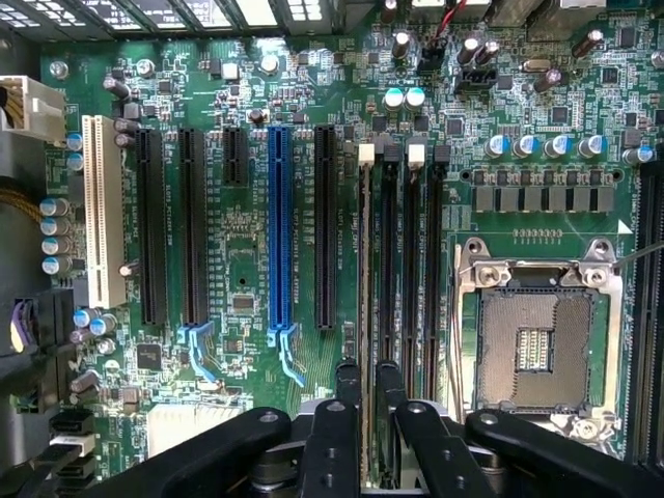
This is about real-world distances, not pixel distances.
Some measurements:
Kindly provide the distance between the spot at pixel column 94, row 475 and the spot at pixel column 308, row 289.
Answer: 146 mm
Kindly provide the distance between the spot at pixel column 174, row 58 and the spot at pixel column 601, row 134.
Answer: 196 mm
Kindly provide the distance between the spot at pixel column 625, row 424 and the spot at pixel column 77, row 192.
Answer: 279 mm
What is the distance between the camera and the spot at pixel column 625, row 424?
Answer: 187 mm
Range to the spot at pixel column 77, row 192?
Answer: 192 mm
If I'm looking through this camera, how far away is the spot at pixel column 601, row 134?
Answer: 179 mm
